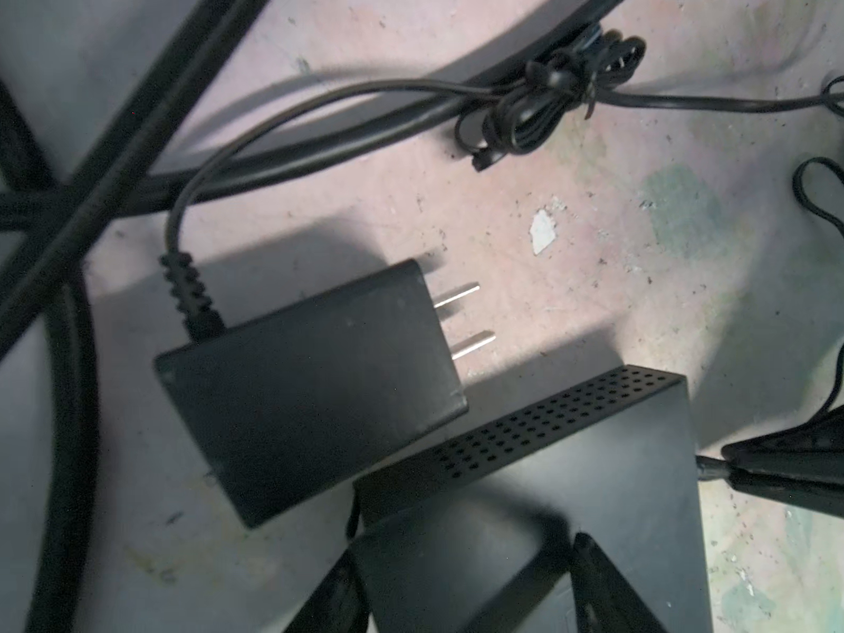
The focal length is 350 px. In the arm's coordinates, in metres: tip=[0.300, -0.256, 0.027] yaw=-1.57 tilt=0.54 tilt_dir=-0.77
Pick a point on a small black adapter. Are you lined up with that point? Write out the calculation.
Small black adapter: pixel (305, 392)
Where the gripper would land: (466, 548)
Error right in the image ≈ -0.037 m
Error up in the image ≈ 0.043 m
Image right, in the arm's axes = (cos(yaw), sin(yaw)) = (cos(-1.57), sin(-1.57)) = (0.001, -1.000)
Image up, in the arm's axes = (-sin(yaw), cos(yaw)) = (1.000, 0.001)
Move = error right × image right + error up × image up = -0.037 × (0.001, -1.000) + 0.043 × (1.000, 0.001) = (0.043, 0.037) m
New position = tip + move = (0.300, -0.256) + (0.043, 0.037) = (0.343, -0.219) m
Distance to move = √(0.043² + 0.037²) = 0.057 m
Lined up (within 0.02 m)? 0.057 ≥ 0.02, so no
